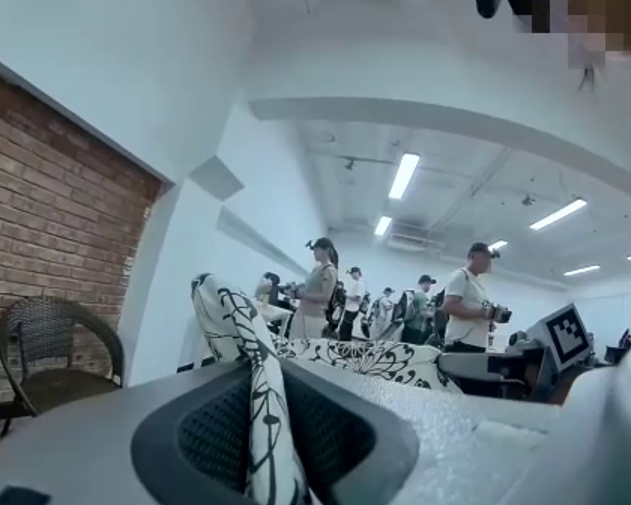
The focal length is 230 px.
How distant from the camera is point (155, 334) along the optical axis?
3.061 ft

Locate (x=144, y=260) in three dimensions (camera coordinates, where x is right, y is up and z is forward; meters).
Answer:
(-0.835, -0.048, 0.924)

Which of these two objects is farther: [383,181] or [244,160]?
[383,181]

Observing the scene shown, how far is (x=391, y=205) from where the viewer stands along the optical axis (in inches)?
137.62

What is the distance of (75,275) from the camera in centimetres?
59.3

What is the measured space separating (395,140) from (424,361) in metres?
2.377

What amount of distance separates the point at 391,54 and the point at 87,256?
6.308 feet

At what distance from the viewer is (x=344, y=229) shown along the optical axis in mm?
4560

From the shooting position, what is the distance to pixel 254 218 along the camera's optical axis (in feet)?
5.414

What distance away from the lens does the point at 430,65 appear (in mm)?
1077

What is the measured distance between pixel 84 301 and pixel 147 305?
28.8 centimetres

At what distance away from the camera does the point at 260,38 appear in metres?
1.225

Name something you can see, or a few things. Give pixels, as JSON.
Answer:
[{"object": "chair", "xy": [56, 362]}]

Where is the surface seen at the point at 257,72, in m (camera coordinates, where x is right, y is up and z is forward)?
(-0.329, 1.168, 1.194)

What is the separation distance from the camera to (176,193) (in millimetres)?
975

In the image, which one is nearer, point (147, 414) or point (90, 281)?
point (147, 414)

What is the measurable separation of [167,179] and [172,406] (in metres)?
1.116

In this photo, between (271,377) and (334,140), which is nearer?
(271,377)
